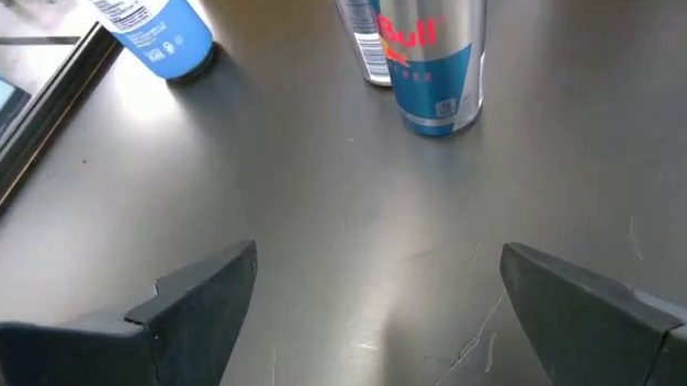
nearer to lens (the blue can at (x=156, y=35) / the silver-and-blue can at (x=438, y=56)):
silver-and-blue can
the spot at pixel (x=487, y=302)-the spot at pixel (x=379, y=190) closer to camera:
spot at pixel (x=487, y=302)
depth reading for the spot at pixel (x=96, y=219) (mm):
285
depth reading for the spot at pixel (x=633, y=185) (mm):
178
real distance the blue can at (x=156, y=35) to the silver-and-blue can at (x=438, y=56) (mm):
237
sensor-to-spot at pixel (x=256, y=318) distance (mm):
208
